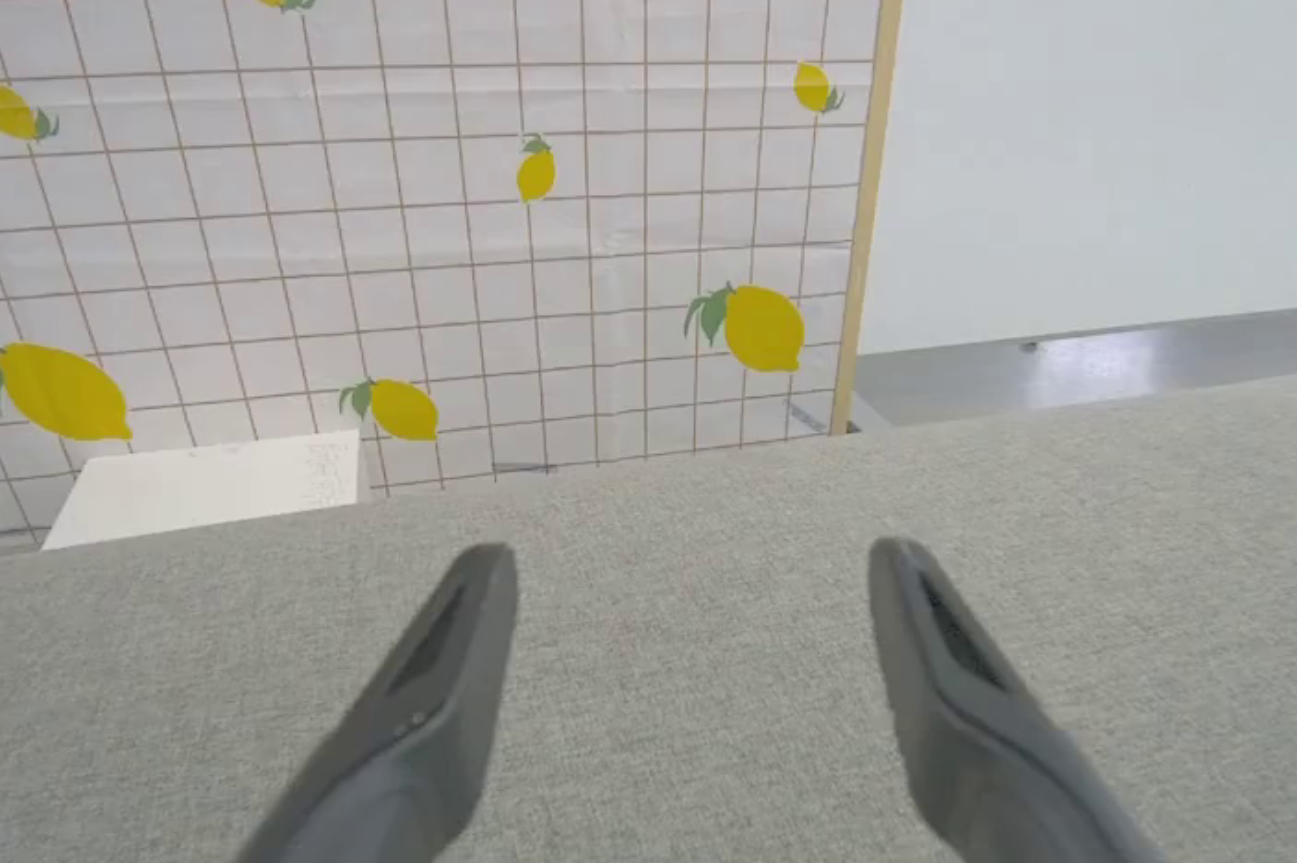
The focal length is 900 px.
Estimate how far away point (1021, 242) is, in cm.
105.2
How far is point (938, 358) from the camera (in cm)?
113.7
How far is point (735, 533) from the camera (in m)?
0.282
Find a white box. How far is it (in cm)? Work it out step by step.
Position in the image: (202, 489)
Edge pixels: (62, 505), (360, 459)
Size in the image = sqrt((360 - 62)**2 + (505 - 459)**2) = 302 px
Physical size ~ 22.4 cm
Distance = focal length * physical size / size in the image = 900 * 22.4 / 302 = 66.8 cm
